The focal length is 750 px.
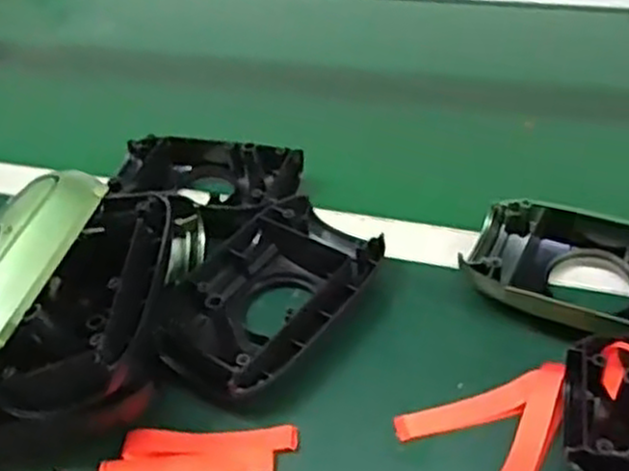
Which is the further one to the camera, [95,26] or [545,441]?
[95,26]

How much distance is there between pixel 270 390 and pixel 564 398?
174 millimetres

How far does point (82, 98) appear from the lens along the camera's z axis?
0.951m

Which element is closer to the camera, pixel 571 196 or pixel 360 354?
pixel 360 354

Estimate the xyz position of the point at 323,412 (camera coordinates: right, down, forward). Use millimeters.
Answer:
(5, 106, 451)

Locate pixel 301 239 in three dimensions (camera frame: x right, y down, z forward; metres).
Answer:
(-0.010, 0.003, 0.543)

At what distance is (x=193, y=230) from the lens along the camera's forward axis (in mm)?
547

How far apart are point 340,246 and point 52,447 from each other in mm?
230

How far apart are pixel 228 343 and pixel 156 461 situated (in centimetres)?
8.1

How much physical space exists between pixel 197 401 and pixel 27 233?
0.141 meters

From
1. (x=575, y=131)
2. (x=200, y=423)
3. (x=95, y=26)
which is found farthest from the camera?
(x=95, y=26)

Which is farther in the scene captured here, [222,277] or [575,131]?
[575,131]

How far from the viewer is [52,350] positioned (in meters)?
0.432

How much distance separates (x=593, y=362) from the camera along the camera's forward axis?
411 millimetres

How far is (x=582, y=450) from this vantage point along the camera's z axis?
1.213 ft

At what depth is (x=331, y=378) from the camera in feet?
1.539

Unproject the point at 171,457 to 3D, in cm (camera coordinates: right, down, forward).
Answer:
(-8.2, 12.7, 43.2)

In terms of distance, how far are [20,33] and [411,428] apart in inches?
44.18

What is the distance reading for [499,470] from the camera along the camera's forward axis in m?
0.405

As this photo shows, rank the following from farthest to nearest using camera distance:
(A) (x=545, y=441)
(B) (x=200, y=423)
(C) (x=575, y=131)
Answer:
1. (C) (x=575, y=131)
2. (B) (x=200, y=423)
3. (A) (x=545, y=441)

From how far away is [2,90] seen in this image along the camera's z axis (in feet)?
2.855

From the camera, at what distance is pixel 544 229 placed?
1.679 ft

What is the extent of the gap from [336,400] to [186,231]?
0.567ft
